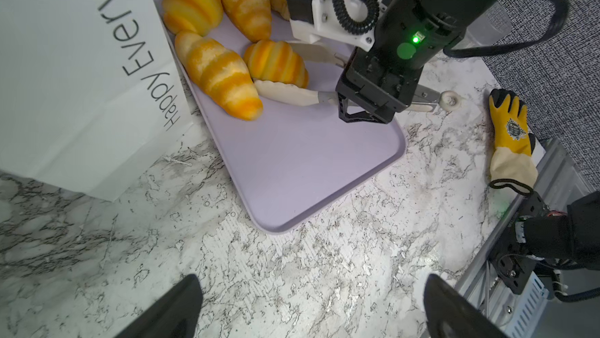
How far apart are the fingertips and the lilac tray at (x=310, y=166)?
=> 22.1 centimeters.
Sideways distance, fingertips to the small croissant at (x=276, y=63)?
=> 4.0 centimeters to the left.
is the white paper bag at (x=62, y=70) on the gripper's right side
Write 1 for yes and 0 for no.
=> 0
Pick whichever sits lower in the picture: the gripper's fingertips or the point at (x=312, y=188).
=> The gripper's fingertips.
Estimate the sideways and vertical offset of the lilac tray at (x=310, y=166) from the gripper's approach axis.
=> 0.4 centimeters to the right, then 6.3 centimeters down.
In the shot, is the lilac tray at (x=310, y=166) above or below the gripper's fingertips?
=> Above.
